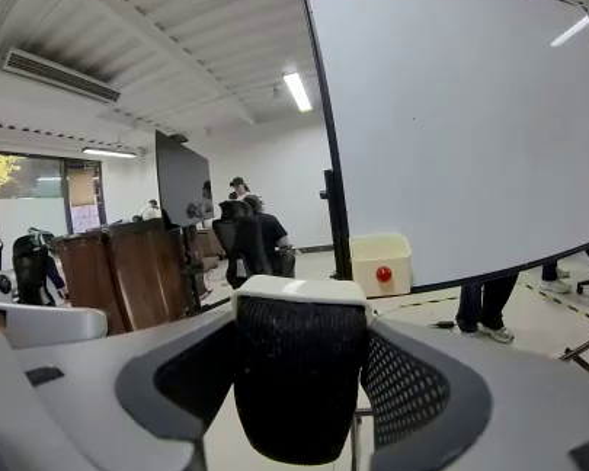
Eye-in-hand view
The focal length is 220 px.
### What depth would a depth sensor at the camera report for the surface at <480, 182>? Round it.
42 cm

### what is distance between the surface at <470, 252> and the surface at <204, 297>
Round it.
235 cm

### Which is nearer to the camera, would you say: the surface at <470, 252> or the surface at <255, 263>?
the surface at <470, 252>

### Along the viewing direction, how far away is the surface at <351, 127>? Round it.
46 cm

